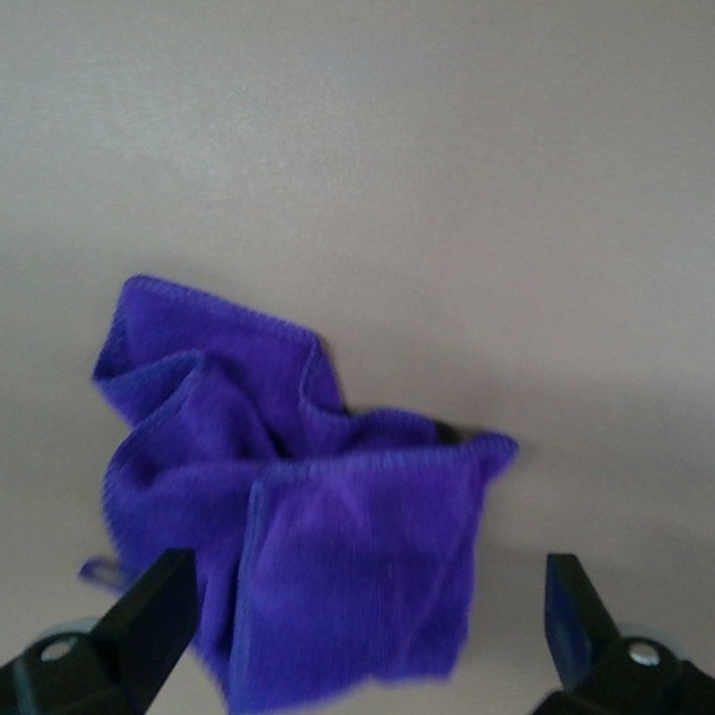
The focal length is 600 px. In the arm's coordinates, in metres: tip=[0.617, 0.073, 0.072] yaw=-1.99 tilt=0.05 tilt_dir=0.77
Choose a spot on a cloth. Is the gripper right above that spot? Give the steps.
Cloth: pixel (328, 522)
Spot straight below the gripper: (387, 514)
Error right in the image ≈ -0.020 m
Error up in the image ≈ -0.001 m
Image right, in the arm's axes = (cos(yaw), sin(yaw)) = (cos(-1.99), sin(-1.99)) = (-0.407, -0.913)
Image up, in the arm's axes = (-sin(yaw), cos(yaw)) = (0.913, -0.407)
Move = error right × image right + error up × image up = -0.020 × (-0.407, -0.913) + (-0.001) × (0.913, -0.407) = (0.007, 0.019) m
Target = tip + move = (0.617, 0.073) + (0.007, 0.019) = (0.624, 0.092) m
Distance to move = √(0.007² + 0.019²) = 0.02025 m
Lined up (within 0.02 m)? 0.02025 ≥ 0.02, so no
